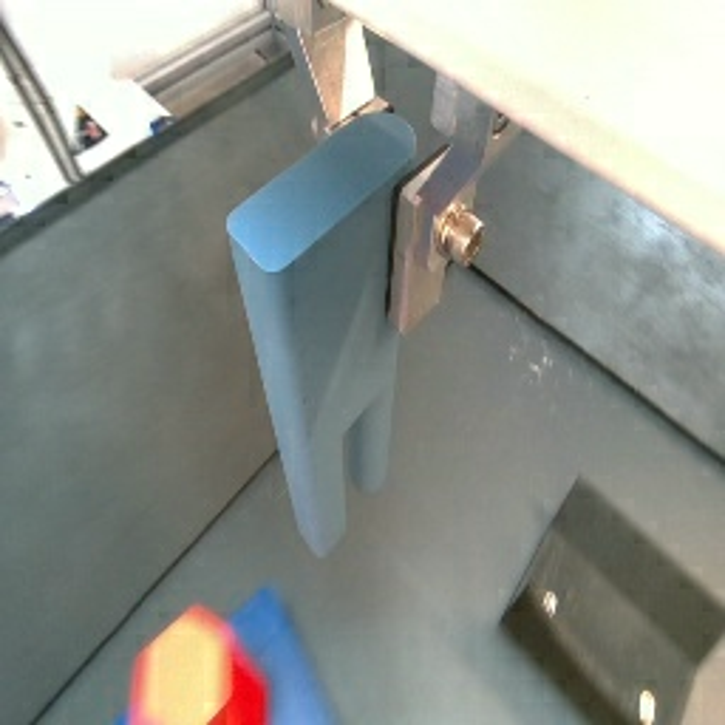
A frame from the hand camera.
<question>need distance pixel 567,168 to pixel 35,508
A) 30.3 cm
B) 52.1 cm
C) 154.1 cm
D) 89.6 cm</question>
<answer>B</answer>
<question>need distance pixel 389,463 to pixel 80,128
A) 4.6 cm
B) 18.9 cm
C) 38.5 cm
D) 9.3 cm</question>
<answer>C</answer>
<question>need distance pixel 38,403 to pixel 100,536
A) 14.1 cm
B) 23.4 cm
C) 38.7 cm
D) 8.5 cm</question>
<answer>D</answer>
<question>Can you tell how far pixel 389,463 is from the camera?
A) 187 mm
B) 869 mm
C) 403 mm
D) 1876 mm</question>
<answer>C</answer>
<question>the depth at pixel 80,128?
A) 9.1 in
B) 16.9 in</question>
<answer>B</answer>
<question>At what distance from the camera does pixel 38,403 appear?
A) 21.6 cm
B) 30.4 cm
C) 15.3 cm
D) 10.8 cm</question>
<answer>B</answer>
